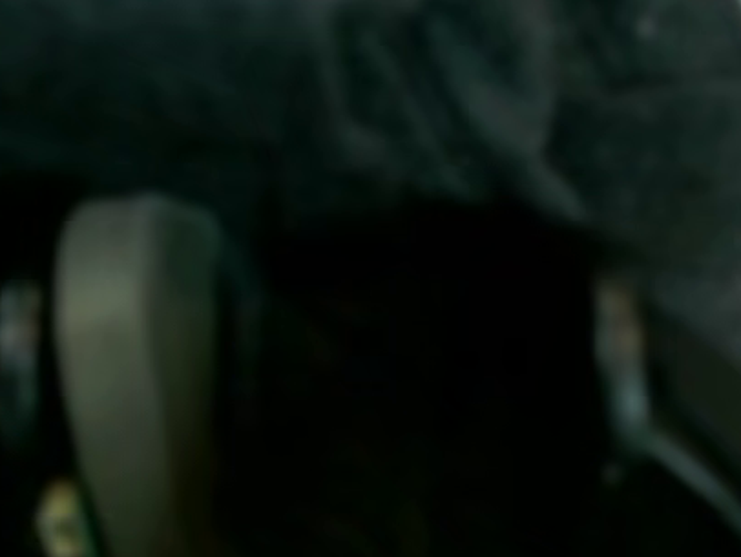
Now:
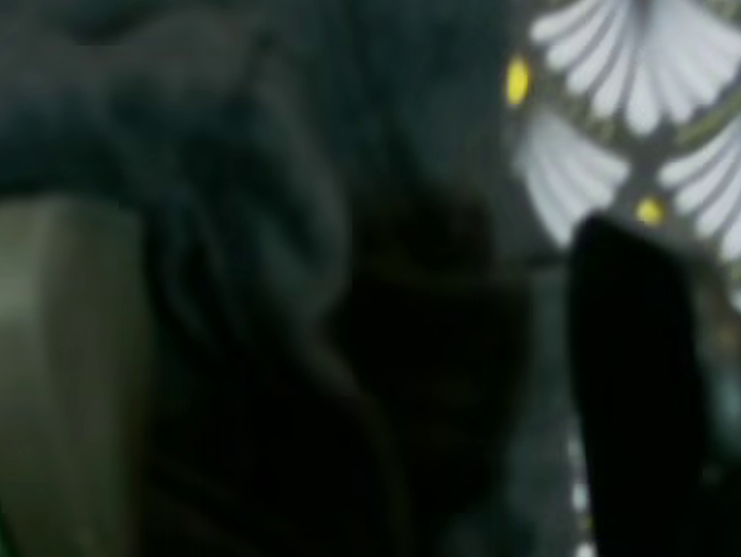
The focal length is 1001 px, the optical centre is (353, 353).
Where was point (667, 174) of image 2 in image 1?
out of view
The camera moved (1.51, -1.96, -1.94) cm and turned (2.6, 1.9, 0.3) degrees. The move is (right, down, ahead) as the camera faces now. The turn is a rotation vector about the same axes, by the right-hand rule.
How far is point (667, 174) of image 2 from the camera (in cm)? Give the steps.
In image 1: out of view, so can't triangulate
Estimated depth ≈ 14.7 cm
